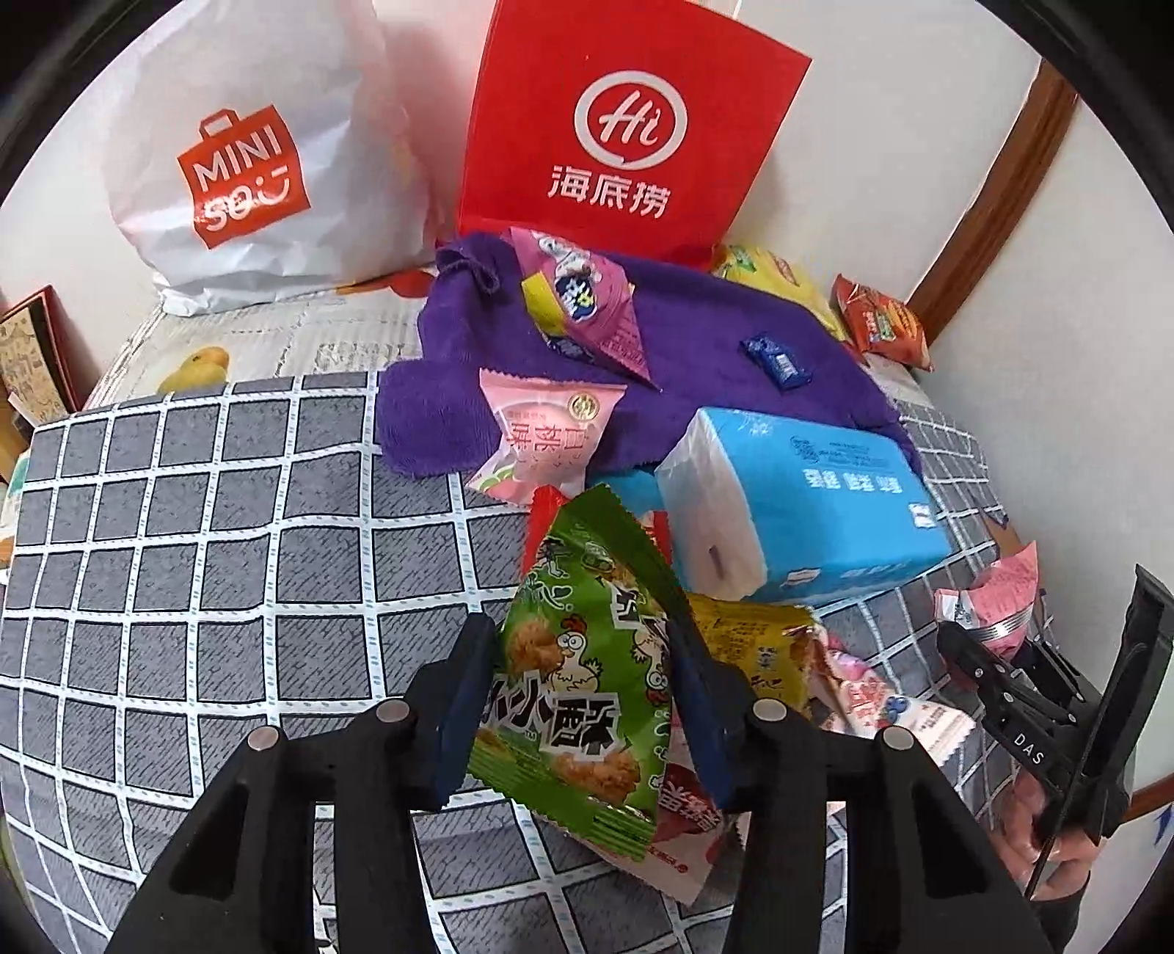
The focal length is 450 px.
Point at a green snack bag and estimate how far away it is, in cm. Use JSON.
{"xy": [572, 737], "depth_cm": 9.2}
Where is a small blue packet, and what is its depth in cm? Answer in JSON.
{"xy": [760, 349], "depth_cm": 32.9}
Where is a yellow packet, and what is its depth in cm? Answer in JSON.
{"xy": [764, 641], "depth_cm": 14.0}
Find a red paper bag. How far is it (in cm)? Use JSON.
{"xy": [621, 127], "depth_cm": 23.9}
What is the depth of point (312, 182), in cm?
19.1
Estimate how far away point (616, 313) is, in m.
0.24
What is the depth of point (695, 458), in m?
0.20
